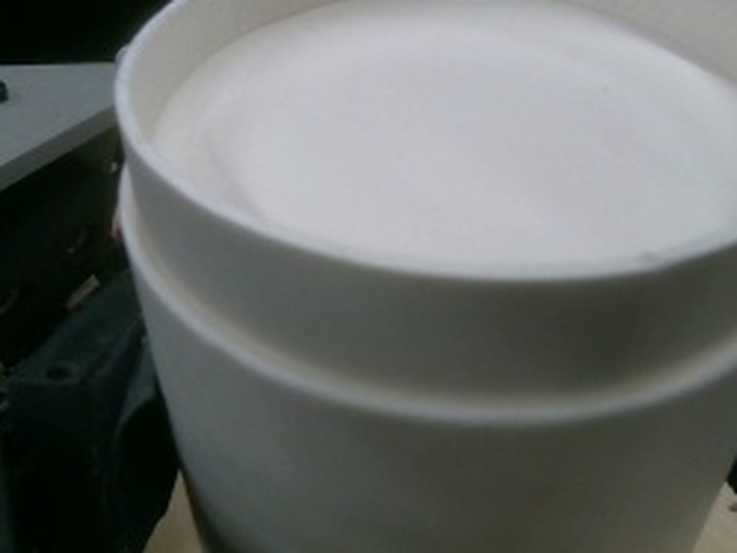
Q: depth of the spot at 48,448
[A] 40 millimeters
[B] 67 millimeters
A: [B]
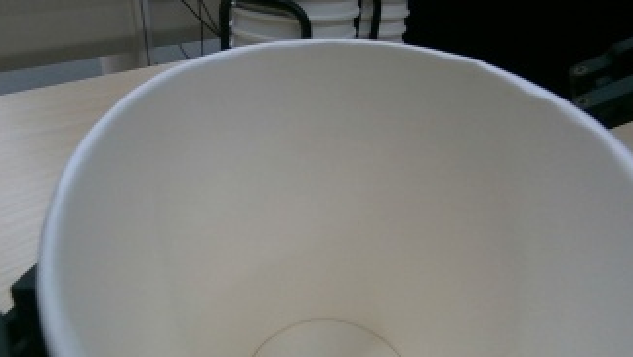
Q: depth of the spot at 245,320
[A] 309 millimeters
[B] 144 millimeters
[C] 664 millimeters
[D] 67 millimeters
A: [B]
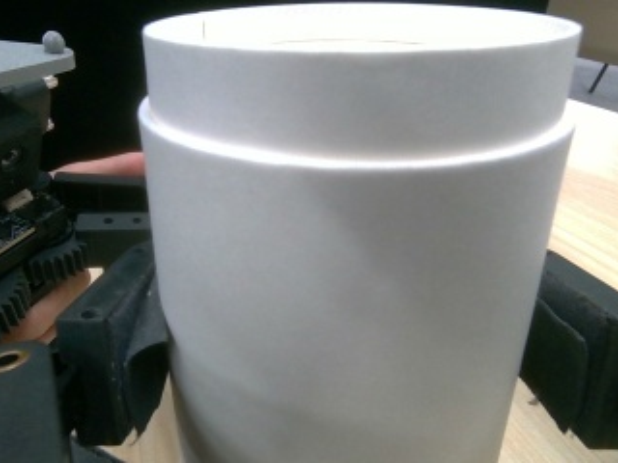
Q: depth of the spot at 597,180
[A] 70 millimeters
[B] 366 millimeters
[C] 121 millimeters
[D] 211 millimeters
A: [B]
